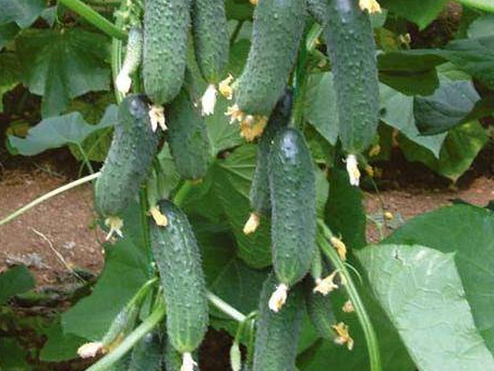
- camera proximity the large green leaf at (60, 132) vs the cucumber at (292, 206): the cucumber
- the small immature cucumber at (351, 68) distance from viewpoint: 0.973 m
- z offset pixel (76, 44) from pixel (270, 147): 1.051 m
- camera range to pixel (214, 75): 0.995 m
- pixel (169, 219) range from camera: 1.028 m
